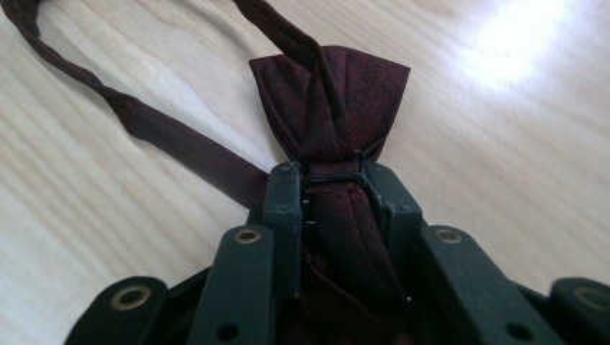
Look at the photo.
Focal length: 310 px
please estimate depth for the point at 587,147
Use m. Just the number.
0.135
Judge whether the point at 456,212 lies more than 0.055 metres away from the camera. Write 1 for yes and 0 for no.
1
Kindly provide the distance between the point at 246,121 and the point at 577,266. Use m. Just the number.
0.138
I need to know if the point at 577,266 is closer than 0.23 metres to the camera. Write 1 for yes and 0 for no.
1
